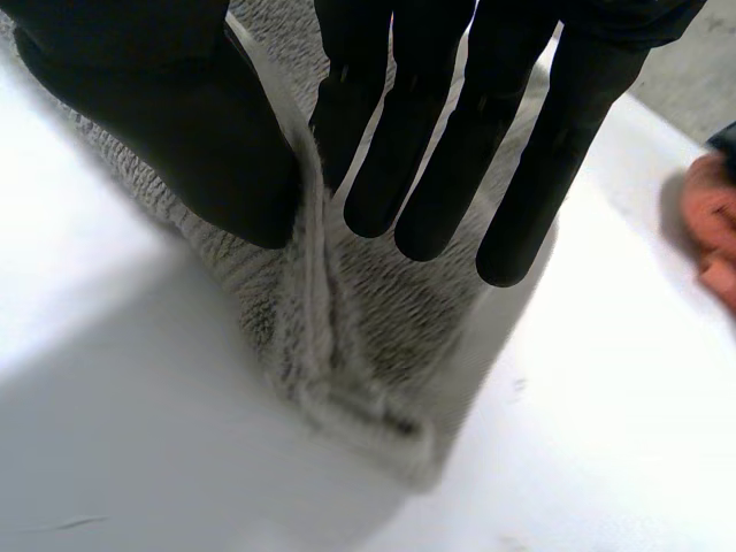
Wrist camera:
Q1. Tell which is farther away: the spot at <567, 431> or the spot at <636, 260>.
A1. The spot at <636, 260> sits farther back.

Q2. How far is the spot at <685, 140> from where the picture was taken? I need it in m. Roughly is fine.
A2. 0.57 metres, roughly.

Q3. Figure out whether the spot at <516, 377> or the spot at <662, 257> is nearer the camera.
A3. It looks like the spot at <516, 377> is nearer.

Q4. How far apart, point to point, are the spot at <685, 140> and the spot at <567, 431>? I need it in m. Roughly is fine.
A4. Roughly 0.58 metres.

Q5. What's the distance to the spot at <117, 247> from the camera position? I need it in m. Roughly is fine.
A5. About 0.13 metres from the camera.

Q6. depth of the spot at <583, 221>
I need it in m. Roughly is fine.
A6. 0.28 metres or so.

